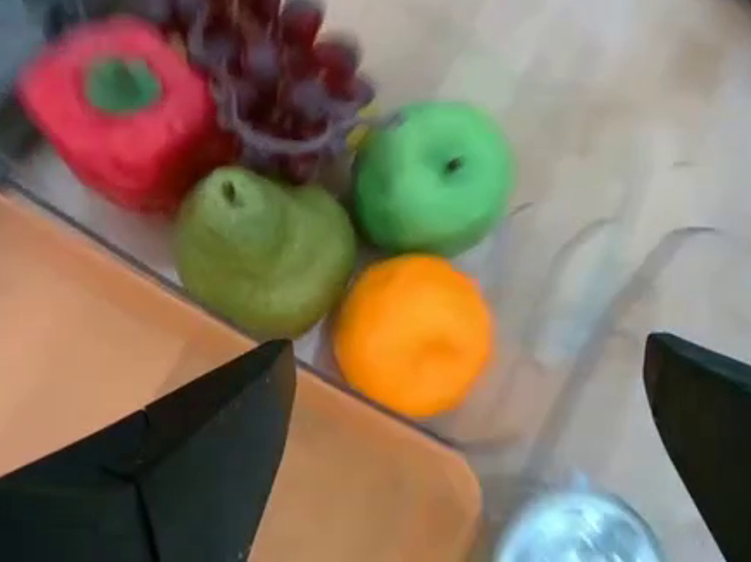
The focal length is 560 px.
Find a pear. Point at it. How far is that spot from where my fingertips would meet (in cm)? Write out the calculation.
Where the fingertips would meet: at (467, 356), depth ≈ 11.0 cm
Pear: at (267, 255), depth ≈ 21.0 cm
Forward = object depth - fingertip depth = 21.0 - 11.0 = 10.0 cm
Right of the fingertips ≈ -6.6 cm
Down from the fingertips ≈ -2.0 cm
Total distance = √(forward² + right² + down²) = √(10.0² + (-6.6)² + (-2.0)²) = 12.1 cm
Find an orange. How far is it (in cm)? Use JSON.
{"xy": [410, 336], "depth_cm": 22.1}
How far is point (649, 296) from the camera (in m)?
0.34
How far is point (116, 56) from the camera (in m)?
0.20
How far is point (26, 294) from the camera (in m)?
0.25
